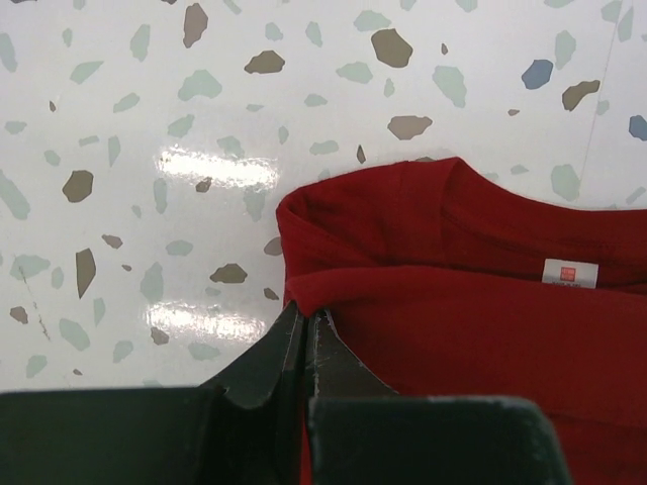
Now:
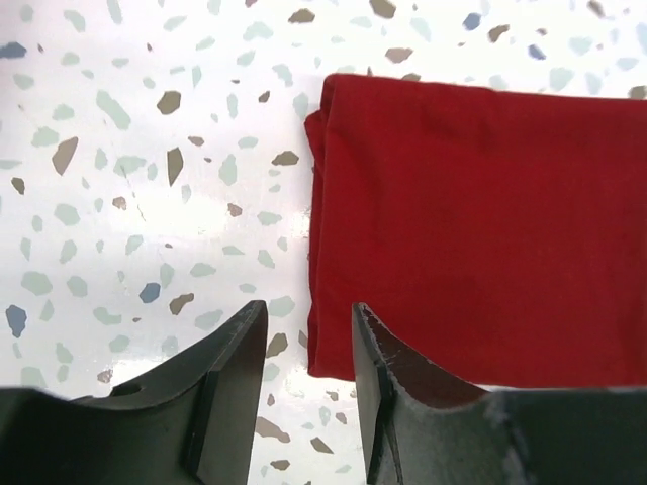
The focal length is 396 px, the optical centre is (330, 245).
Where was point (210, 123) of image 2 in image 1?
[131, 218]
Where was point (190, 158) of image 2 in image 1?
[104, 263]
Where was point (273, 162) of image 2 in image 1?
[212, 277]
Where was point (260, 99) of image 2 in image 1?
[198, 188]
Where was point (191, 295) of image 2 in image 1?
hidden
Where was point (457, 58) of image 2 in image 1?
[503, 134]
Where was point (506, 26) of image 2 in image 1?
[596, 84]
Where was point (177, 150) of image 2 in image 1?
[88, 251]
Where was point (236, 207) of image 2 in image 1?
[161, 333]
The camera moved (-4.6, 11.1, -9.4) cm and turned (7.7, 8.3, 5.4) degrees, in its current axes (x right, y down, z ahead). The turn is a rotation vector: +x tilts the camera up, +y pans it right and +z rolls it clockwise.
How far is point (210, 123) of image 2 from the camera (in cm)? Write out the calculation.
Match in image 1: (131, 218)
Lens distortion: small
Without the rotation = (131, 218) rotated by (-7.7, -8.3, -5.4) degrees = (53, 295)
Shift in y = 295 − 123 = 172 px
Pixels from centre = 295 − 245 = 50 px
Depth = (focal length × move down − pixels from centre × move ahead) / shift = (396 × 11.1 − 50 × (-9.4)) / 172 = (4395.6 − (-470)) / 172 = 4865.6 / 172 = 28.3 cm
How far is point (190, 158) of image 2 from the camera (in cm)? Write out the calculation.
Match in image 1: (104, 263)
Lens distortion: small
Without the rotation = (104, 263) rotated by (-7.7, -8.3, -5.4) degrees = (21, 349)
Shift in y = 349 − 158 = 191 px
Pixels from centre = 349 − 245 = 104 px
Depth = (focal length × move down − pixels from centre × move ahead) / shift = (396 × 11.1 − 104 × (-9.4)) / 191 = (4395.6 − (-977.6)) / 191 = 5373.2 / 191 = 28.1 cm
